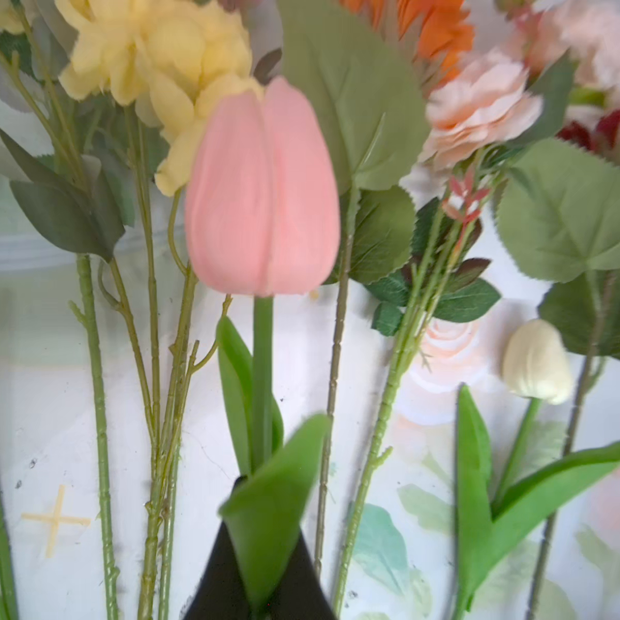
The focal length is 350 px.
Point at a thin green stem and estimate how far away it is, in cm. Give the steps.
Location: (518, 448)
Edges: (495, 511), (537, 398)
Span in pixels = sqrt((537 - 495)**2 + (511 - 398)**2) = 121 px
Real span ~ 6.4 cm
Distance = focal length * real span / span in pixels = 350 * 6.4 / 121 = 18.5 cm
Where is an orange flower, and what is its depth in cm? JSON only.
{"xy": [422, 27], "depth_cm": 16.1}
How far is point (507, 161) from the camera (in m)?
0.19
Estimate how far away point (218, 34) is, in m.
0.15
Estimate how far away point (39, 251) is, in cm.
19.4
